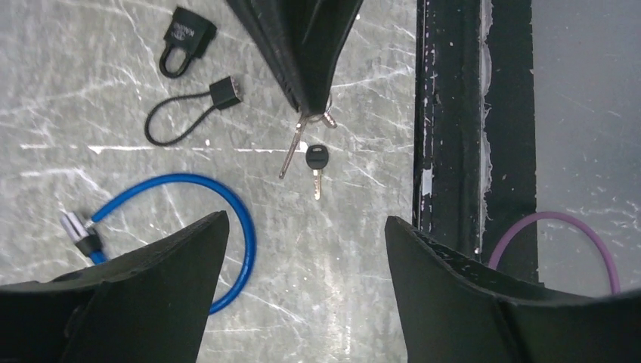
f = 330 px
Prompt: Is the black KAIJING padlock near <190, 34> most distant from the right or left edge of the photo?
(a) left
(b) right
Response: b

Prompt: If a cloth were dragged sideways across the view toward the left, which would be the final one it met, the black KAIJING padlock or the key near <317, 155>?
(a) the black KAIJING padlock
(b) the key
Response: a

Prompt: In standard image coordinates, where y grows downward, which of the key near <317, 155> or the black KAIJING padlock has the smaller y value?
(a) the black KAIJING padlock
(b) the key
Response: a

